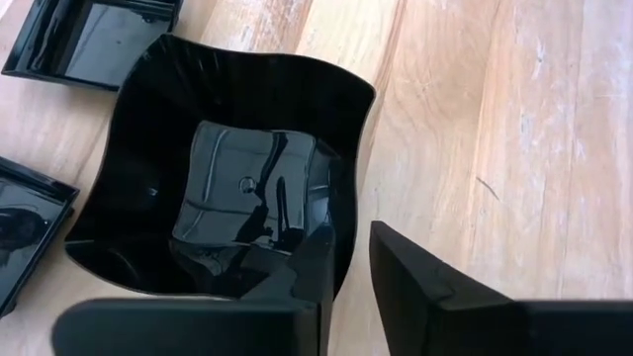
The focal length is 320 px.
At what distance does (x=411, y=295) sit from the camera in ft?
0.222

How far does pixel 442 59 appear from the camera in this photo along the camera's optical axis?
157 mm

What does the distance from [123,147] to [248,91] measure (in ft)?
0.160

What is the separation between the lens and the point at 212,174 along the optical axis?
0.132 metres

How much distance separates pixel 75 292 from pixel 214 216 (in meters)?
0.061

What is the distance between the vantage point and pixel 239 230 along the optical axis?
0.420 ft

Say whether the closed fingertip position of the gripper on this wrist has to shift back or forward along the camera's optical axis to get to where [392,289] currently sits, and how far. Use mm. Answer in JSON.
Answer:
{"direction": "back", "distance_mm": 29}

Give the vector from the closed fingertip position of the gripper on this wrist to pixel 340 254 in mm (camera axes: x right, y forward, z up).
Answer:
(-1, 19, -11)

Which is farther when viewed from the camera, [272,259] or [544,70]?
[544,70]

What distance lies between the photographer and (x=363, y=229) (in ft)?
0.445

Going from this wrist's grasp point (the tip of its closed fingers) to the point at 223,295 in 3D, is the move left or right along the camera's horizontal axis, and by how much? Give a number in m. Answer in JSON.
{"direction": "left", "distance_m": 0.046}

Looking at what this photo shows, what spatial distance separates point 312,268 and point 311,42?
0.122 meters

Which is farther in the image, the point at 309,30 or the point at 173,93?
the point at 309,30

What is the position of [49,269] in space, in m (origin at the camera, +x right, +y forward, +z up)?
(-0.106, 0.125, -0.035)

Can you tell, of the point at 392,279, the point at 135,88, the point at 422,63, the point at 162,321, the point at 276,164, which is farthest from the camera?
the point at 422,63

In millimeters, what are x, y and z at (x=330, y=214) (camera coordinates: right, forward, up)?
(5, 132, -14)

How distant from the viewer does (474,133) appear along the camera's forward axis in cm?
14.9

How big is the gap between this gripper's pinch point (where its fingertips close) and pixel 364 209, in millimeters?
31

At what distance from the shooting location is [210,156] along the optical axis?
0.134 m

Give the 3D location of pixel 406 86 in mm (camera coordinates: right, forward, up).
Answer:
(43, 153, 45)

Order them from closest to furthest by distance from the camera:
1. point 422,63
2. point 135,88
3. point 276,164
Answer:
1. point 135,88
2. point 276,164
3. point 422,63

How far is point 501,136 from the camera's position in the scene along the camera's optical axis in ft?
0.490

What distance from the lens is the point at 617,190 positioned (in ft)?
0.478

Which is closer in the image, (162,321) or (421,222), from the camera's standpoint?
(162,321)

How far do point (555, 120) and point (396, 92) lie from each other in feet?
0.258

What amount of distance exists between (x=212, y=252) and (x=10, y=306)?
0.073 meters

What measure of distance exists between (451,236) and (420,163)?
0.034 meters
